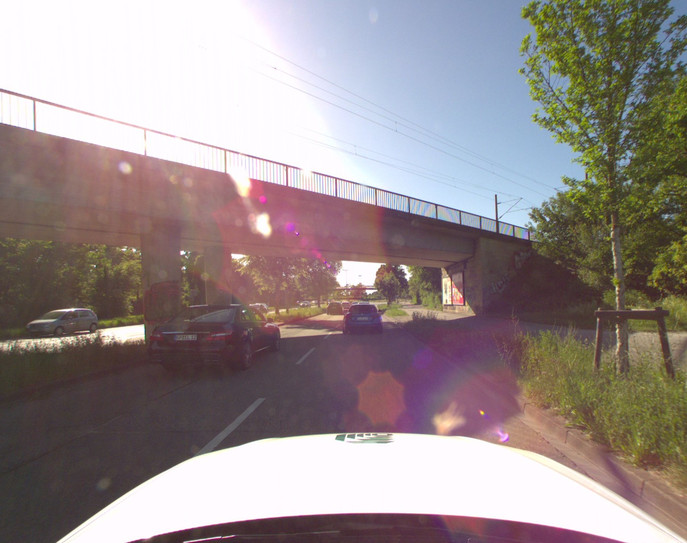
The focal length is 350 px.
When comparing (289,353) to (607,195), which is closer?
(607,195)

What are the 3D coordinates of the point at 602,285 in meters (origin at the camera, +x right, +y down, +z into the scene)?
(12.33, 0.68, 16.20)

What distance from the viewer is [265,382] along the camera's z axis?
6707mm

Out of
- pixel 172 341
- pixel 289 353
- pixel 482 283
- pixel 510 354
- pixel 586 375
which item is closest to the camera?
pixel 586 375

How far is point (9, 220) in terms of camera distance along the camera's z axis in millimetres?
12633

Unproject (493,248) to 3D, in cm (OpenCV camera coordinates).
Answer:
(1093, -158, 2528)

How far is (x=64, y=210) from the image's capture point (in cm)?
1158

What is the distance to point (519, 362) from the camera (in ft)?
19.8

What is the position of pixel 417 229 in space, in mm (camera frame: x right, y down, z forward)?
(4463, -2448, 21172)

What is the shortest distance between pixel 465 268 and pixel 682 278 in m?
14.7

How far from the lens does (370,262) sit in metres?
28.5

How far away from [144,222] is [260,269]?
776 inches

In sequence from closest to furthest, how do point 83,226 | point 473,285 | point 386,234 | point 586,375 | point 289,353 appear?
point 586,375, point 289,353, point 83,226, point 386,234, point 473,285

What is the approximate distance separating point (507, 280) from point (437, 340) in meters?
16.7

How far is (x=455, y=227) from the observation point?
21.7m

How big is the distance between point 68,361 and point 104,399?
250 centimetres

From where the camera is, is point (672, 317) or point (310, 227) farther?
point (310, 227)

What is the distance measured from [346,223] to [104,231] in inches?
405

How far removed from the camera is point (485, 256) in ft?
80.3

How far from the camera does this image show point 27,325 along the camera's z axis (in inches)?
1121

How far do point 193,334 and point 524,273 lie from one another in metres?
27.0

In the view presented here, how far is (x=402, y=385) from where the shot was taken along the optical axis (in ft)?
20.2

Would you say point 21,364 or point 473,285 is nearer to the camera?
point 21,364
